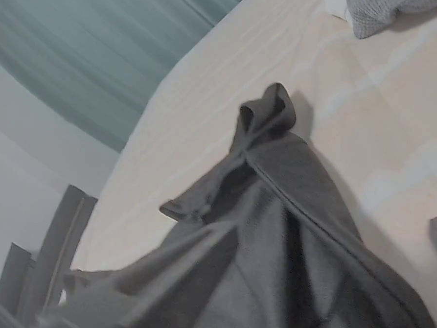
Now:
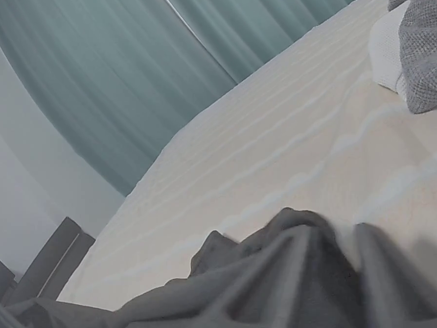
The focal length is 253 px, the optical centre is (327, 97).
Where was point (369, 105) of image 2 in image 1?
[322, 34]
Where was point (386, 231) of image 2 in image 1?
[320, 140]
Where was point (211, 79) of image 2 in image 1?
[187, 25]
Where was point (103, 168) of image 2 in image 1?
[95, 131]
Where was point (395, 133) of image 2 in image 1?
[339, 57]
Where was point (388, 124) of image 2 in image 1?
[335, 49]
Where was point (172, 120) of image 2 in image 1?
[155, 72]
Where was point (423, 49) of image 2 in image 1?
out of view
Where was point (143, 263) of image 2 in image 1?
[142, 202]
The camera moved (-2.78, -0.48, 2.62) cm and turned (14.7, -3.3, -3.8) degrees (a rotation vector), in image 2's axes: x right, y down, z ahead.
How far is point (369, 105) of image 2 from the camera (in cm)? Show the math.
Same point in image 1: (322, 34)
Lens distortion: small
Corrected for the turn = (322, 34) rotated by (-14.7, 3.3, 3.8) degrees = (339, 100)
Parallax in x = 339 - 369 = -30 px
Pixels from centre = 339 - 327 = 12 px
Depth = (focal length · move right - pixels from centre · move ahead) / parallax = (253 · (-2.78) - 12 · 2.62) / (-30) = (-703.34 - 31.44) / (-30) = -734.78 / (-30) = 24.5 cm
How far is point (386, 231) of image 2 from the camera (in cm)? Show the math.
Same point in image 1: (320, 140)
Lens distortion: too large to triangulate
Depth by eye ≈ 12.3 cm
